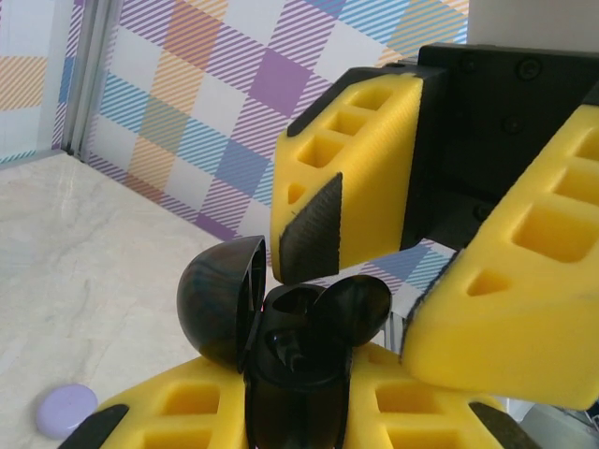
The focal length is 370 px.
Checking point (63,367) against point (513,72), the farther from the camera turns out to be point (63,367).
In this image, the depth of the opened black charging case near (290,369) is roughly 7 cm.
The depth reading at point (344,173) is 8 cm.
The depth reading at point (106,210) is 62 cm.
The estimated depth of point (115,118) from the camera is 74 cm.
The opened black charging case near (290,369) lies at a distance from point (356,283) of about 2 cm.
